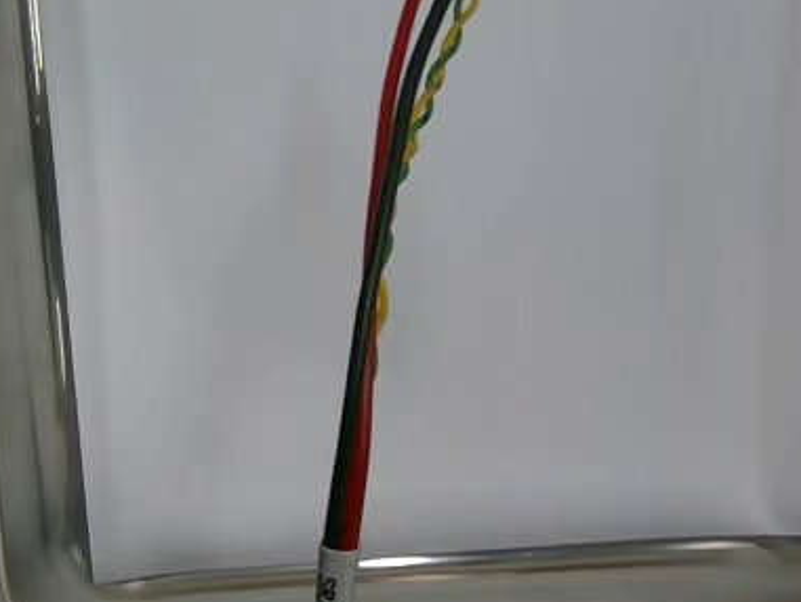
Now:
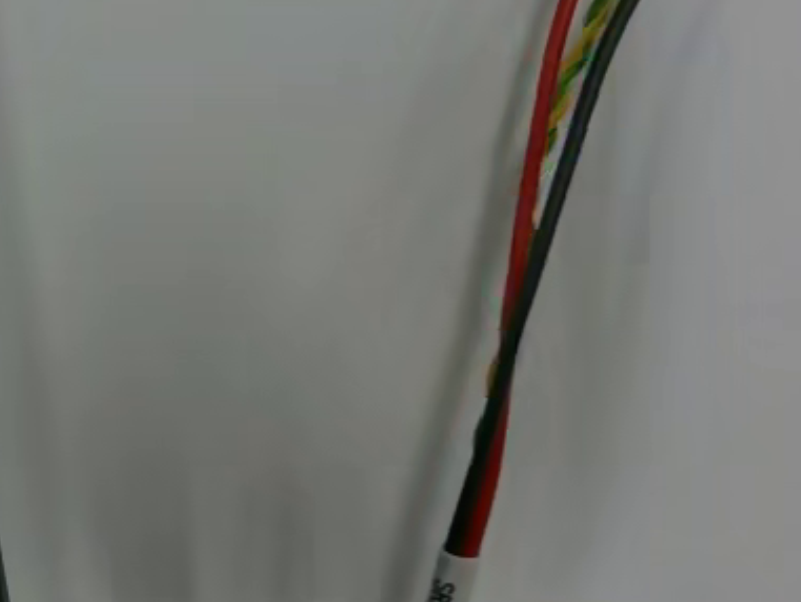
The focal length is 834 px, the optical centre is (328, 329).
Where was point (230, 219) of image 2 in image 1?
[203, 135]
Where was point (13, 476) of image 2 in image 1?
[80, 273]
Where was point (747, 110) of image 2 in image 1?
[453, 88]
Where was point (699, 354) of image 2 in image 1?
[436, 209]
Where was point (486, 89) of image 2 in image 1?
[330, 74]
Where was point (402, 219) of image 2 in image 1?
[289, 137]
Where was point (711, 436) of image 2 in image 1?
[445, 252]
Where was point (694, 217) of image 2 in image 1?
[431, 140]
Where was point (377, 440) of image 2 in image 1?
[276, 253]
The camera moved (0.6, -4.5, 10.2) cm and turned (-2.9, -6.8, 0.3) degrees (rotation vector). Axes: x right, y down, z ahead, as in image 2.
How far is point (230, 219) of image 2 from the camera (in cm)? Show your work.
In image 1: (203, 135)
Lens distortion: small
Corrected for the turn = (203, 135) rotated by (2.9, 6.8, -0.3) degrees = (301, 93)
Shift in y = 93 − 219 = -126 px
Pixels from centre = 93 − 329 = -236 px
Depth = (focal length × move down − pixels from centre × move ahead) / shift = (834 × (-4.5) − (-236) × 10.2) / (-126) = (-3753 − (-2407.2)) / (-126) = -1345.8 / (-126) = 10.7 cm
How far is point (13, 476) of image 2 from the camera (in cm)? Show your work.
In image 1: (80, 273)
Lens distortion: small
Corrected for the turn = (80, 273) rotated by (2.9, 6.8, -0.3) degrees = (183, 234)
Shift in y = 234 − 476 = -242 px
Pixels from centre = 234 − 329 = -95 px
Depth = (focal length × move down − pixels from centre × move ahead) / shift = (834 × (-4.5) − (-95) × 10.2) / (-242) = (-3753 − (-969)) / (-242) = -2784 / (-242) = 11.5 cm
